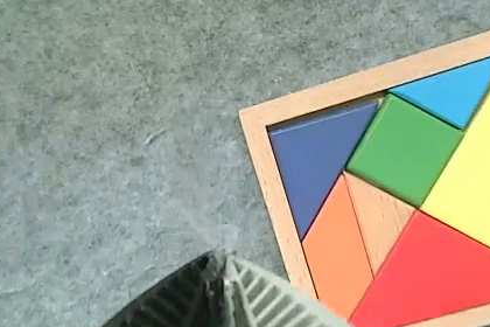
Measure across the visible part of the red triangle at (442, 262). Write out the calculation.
Actual span ≈ 4.3 cm
Endpoints: (431, 217), (455, 311)
Apparent span = √((455 - 431)² + (311 - 217)²) = 97 px
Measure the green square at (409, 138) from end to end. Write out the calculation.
Actual span ≈ 3.5 cm
Endpoints: (383, 188), (424, 112)
Apparent span = √((424 - 383)² + (188 - 112)²) = 86 px
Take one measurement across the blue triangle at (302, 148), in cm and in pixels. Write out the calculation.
Actual span ≈ 3.5 cm
Endpoints: (271, 130), (341, 171)
Apparent span = √((341 - 271)² + (171 - 130)²) = 81 px
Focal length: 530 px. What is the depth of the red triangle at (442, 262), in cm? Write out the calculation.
Distance = focal length · actual span / apparent span = 530 · 4.3 / 97 = 23.5 cm
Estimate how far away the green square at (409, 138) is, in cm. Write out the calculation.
Distance = focal length · actual span / apparent span = 530 · 3.5 / 86 = 21.6 cm
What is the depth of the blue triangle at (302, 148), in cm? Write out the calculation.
Distance = focal length · actual span / apparent span = 530 · 3.5 / 81 = 22.9 cm
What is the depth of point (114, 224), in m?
0.240
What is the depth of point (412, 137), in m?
0.217
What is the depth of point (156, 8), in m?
0.224
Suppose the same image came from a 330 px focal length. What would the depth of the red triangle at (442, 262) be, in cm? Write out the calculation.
Distance = focal length · actual span / apparent span = 330 · 4.3 / 97 = 14.6 cm
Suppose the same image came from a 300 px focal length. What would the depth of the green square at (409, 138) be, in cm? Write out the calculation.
Distance = focal length · actual span / apparent span = 300 · 3.5 / 86 = 12.2 cm
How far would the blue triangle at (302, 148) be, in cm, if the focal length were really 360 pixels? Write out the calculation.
Distance = focal length · actual span / apparent span = 360 · 3.5 / 81 = 15.6 cm
